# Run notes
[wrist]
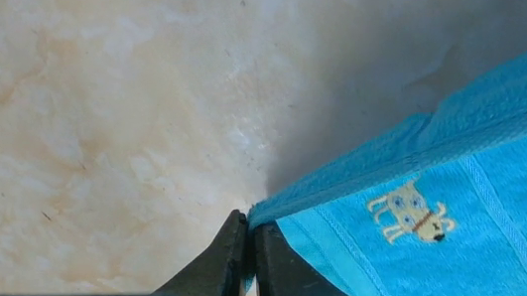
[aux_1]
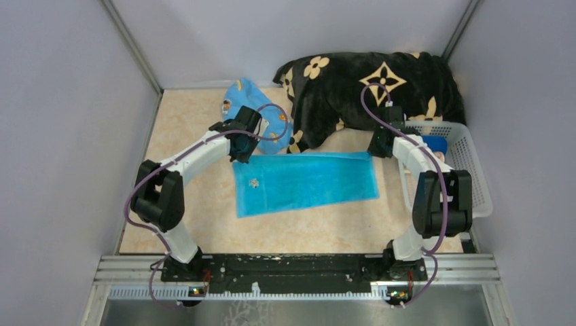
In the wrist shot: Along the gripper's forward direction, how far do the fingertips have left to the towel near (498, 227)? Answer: 2.5cm.
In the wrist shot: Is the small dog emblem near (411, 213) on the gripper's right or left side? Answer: Right.
